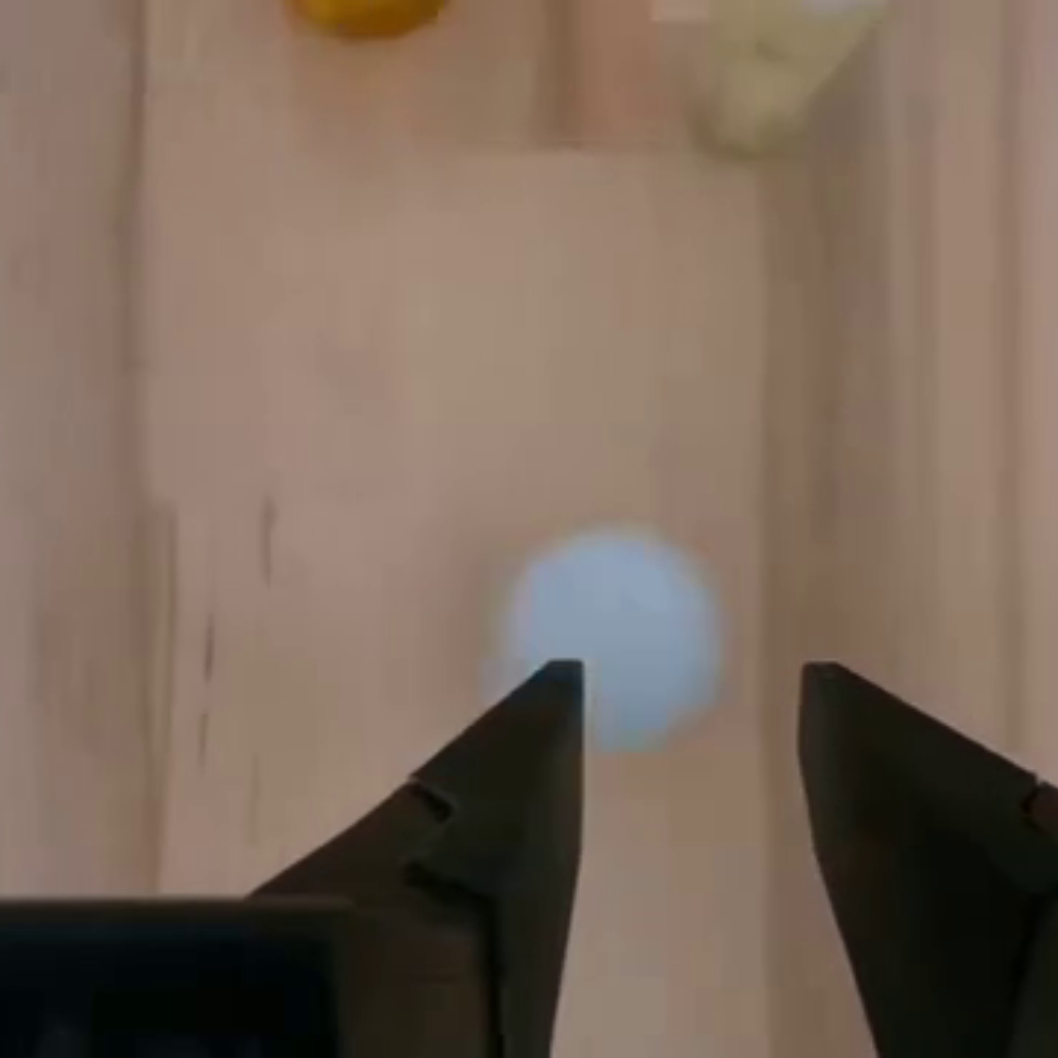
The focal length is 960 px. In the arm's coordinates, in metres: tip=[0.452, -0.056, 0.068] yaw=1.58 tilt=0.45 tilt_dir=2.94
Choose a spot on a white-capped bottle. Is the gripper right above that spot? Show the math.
White-capped bottle: at (612, 636)
Going straight down, the gripper lands at: (637, 665)
Gap right in the image ≈ -0.004 m
Gap up in the image ≈ 0.005 m
Image right, in the arm's axes = (cos(yaw), sin(yaw)) = (cos(1.58), sin(1.58)) = (-0.009, 1.000)
Image up, in the arm's axes = (-sin(yaw), cos(yaw)) = (-1.000, -0.009)
Move = gap right * image right + gap up * image up = -0.004 * (-0.009, 1.000) + 0.005 * (-1.000, -0.009) = (-0.005, -0.004) m
New position = tip + move = (0.452, -0.056) + (-0.005, -0.004) = (0.447, -0.060) m
Length of the move = sqrt((-0.005)^2 + (-0.004)^2) = 0.006 m
Lined up (within 0.02 m)? 0.006 < 0.02, so yes
